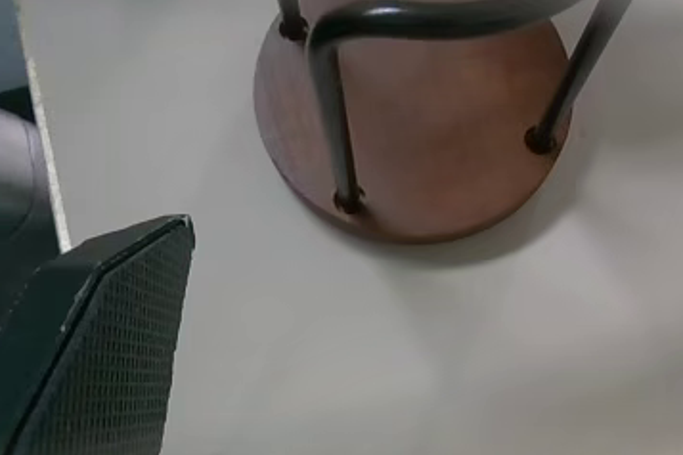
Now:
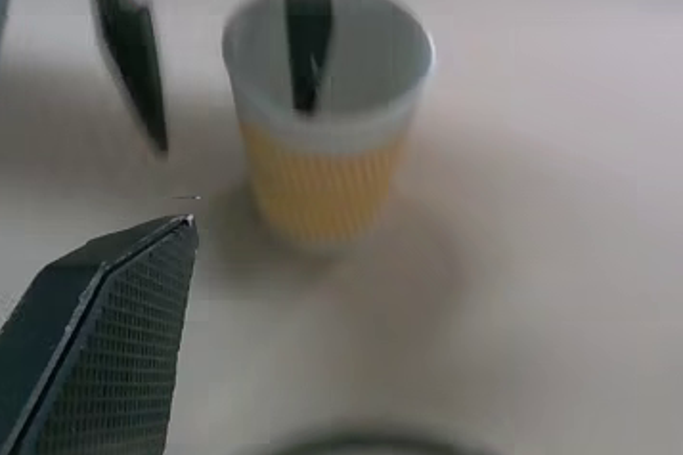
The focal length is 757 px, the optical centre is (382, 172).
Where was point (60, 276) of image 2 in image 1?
on the gripper
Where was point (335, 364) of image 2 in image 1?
out of view
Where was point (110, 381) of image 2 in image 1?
on the gripper
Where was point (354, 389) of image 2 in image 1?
out of view
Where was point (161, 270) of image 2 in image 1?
on the gripper
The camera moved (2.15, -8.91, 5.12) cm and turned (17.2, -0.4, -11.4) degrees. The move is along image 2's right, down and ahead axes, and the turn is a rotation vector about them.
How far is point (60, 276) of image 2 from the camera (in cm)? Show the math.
Match in image 1: it moves with the camera, so can't triangulate
Estimated depth ≈ 7.6 cm
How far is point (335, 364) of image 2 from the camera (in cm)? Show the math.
Match in image 1: out of view, so can't triangulate
Estimated depth ≈ 27.5 cm
